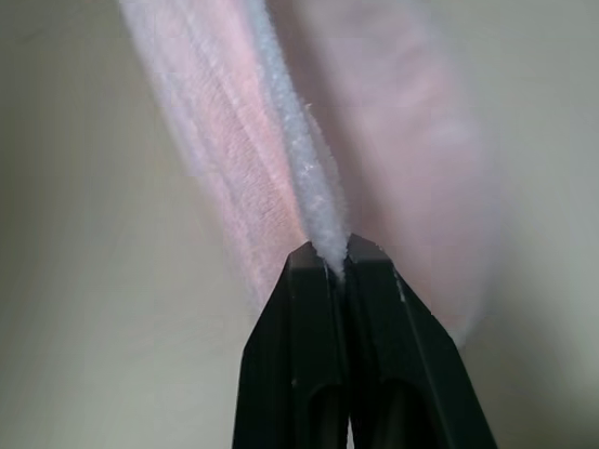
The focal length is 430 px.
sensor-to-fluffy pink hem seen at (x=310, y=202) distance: 3.5 inches.
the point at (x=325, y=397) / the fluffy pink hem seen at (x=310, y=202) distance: 1.6 inches.
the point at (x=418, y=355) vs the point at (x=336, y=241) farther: The point at (x=336, y=241).
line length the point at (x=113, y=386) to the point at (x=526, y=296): 6.9 inches.
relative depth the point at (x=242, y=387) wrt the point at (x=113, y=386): -3.4 inches.
